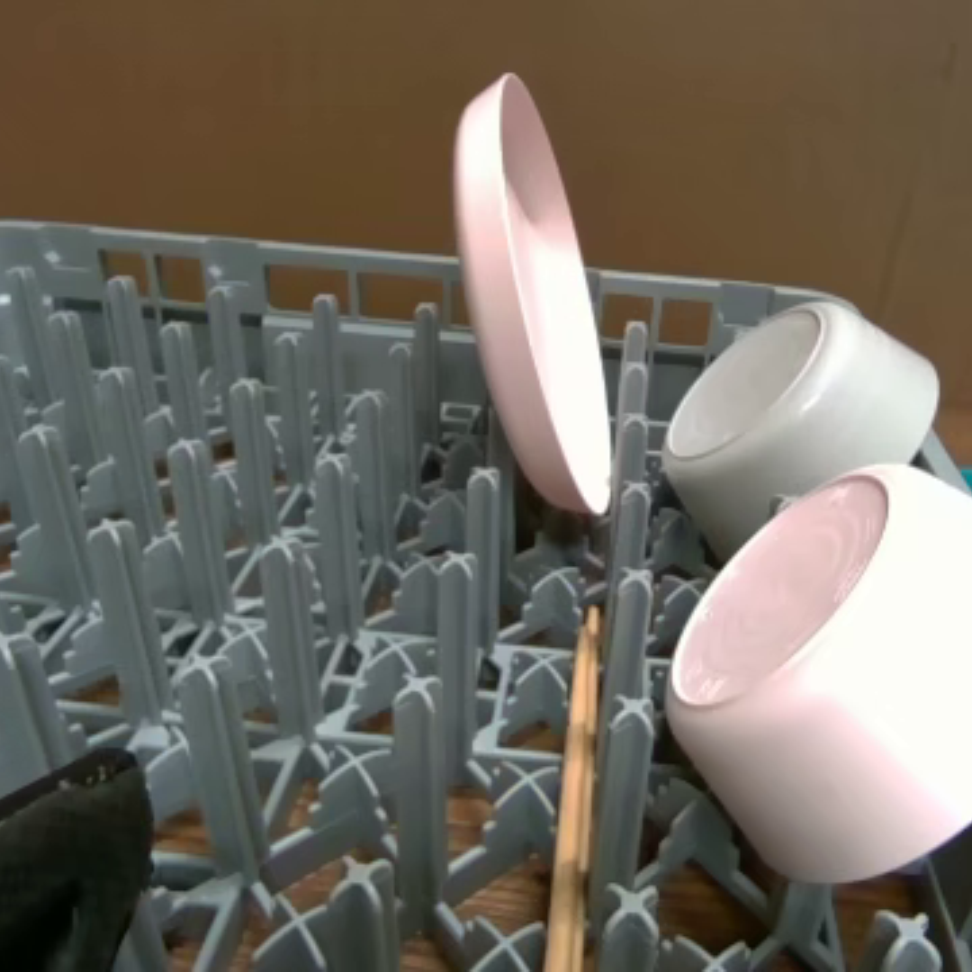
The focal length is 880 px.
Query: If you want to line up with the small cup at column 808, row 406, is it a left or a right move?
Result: right
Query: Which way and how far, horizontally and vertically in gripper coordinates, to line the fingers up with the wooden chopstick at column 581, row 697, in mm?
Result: 3 right, 127 down
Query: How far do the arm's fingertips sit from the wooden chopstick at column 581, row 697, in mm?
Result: 212
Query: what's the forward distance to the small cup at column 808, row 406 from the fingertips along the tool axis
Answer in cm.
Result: 23.0
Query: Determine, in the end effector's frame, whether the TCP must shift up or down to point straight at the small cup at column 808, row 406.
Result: down
